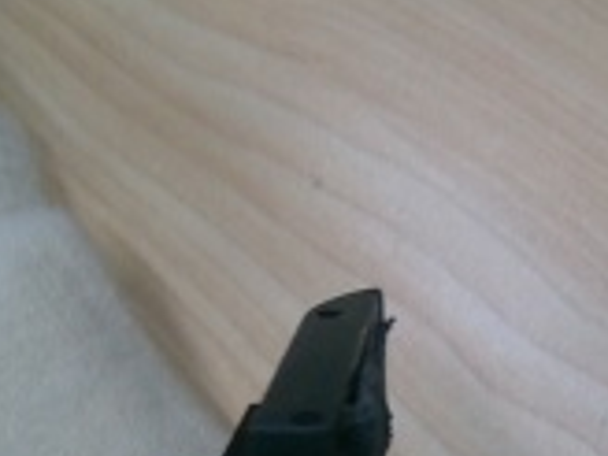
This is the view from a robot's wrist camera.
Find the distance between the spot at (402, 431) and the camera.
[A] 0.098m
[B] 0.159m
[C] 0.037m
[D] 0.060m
[B] 0.159m
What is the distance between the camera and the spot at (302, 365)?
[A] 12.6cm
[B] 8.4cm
[B] 8.4cm
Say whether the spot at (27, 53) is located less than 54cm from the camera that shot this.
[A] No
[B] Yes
[B] Yes
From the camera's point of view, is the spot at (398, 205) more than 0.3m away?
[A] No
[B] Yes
[A] No
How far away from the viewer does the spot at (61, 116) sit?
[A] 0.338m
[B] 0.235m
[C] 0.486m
[B] 0.235m
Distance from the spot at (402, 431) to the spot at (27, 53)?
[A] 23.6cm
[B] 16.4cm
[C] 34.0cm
[B] 16.4cm
